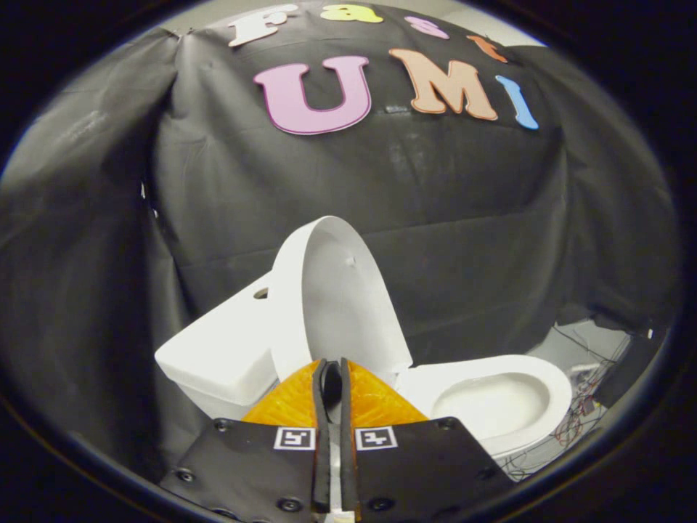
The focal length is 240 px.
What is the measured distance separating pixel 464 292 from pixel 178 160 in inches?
38.29

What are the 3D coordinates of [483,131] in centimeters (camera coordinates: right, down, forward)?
(43.1, -47.4, 55.1)

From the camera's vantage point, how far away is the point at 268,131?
50.2 cm

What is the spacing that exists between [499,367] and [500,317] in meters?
0.442

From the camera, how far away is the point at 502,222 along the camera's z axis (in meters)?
0.671

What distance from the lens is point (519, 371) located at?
363 millimetres

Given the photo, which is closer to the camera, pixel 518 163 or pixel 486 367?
pixel 486 367

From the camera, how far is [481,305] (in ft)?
2.416

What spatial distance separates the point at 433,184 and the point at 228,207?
1.799 ft

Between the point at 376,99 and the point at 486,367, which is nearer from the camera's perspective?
the point at 486,367

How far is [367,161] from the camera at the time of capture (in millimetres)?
562

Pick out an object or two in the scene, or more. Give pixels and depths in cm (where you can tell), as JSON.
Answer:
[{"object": "bowl", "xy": [494, 403], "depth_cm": 36.7}, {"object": "black cloth wall", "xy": [109, 218]}, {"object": "tank", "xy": [218, 356], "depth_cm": 15.6}, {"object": "toilet lid", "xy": [337, 290]}]

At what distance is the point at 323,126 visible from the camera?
0.513 m

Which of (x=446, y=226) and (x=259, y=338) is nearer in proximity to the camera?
(x=259, y=338)

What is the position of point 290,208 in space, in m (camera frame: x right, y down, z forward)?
(-0.144, -0.153, 0.564)

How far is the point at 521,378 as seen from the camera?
0.354m

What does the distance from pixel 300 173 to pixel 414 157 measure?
0.306 meters

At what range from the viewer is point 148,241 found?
0.432m
